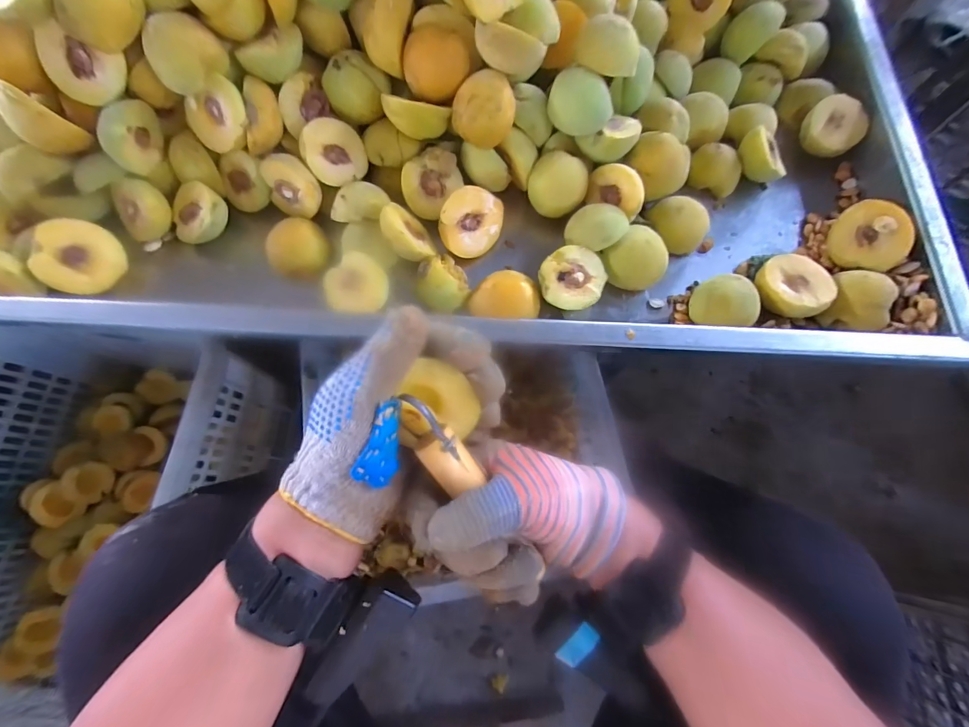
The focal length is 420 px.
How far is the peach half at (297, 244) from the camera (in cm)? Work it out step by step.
Edge pixels: (264, 248), (329, 248)
Actual span ≈ 6.2 cm
Apparent span = 329 - 264 = 65 px
Depth = focal length × actual span / apparent span = 420 × 6.2 / 65 = 40.1 cm
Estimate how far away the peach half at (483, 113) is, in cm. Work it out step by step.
Edge pixels: (484, 68), (484, 148)
Actual span ≈ 7.2 cm
Apparent span = 148 - 68 = 80 px
Depth = focal length × actual span / apparent span = 420 × 7.2 / 80 = 37.8 cm
